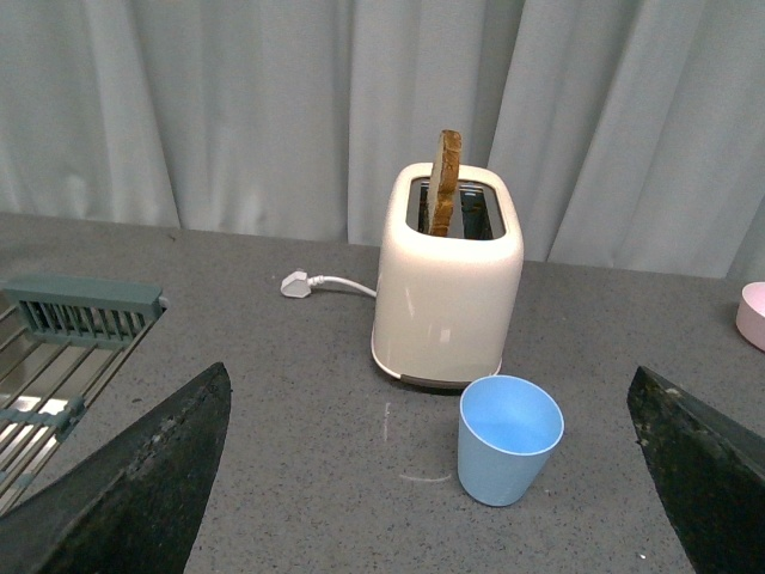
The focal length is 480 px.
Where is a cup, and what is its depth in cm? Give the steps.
Position in the image: (510, 421)
Edges: (506, 504), (514, 376)
Apparent span = √((514 − 506)² + (504 − 376)²) = 128 px
True span ≈ 10.1 cm
Distance from the camera = focal length × true span / apparent span = 480 × 10.1 / 128 = 37.9 cm
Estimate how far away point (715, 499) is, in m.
0.076
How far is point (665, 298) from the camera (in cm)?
67.0
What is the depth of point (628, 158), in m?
0.615
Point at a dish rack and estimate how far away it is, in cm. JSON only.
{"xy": [69, 329], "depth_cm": 61.9}
